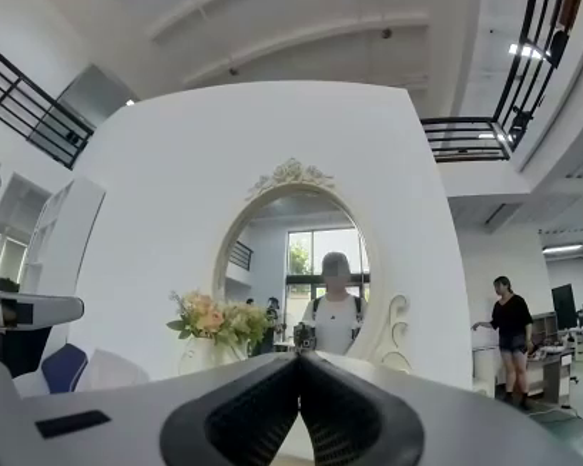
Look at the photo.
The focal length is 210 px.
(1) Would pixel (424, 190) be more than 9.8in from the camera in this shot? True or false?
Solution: true
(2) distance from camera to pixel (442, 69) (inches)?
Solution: Estimated at 118.0in.
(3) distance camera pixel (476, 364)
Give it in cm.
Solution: Estimated at 182.5cm.
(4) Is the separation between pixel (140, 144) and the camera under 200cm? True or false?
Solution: true
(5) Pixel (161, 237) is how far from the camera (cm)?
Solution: The camera is 81.7cm from pixel (161, 237).
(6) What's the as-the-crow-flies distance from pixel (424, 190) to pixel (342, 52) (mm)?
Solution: It's about 4652mm.
